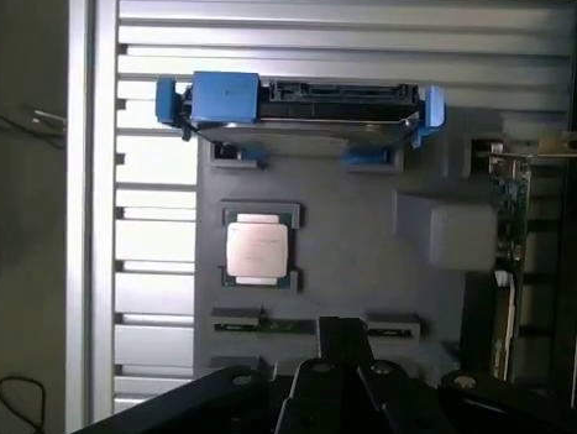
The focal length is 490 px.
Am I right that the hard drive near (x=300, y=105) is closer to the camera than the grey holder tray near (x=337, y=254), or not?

Yep

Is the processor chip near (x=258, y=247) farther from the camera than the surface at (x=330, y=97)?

Yep

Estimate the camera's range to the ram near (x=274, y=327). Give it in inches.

Approximately 14.0 in

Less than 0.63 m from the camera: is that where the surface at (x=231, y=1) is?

Yep

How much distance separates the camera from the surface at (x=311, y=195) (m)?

Approximately 0.347 m

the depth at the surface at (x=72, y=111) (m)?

Approximately 0.362 m

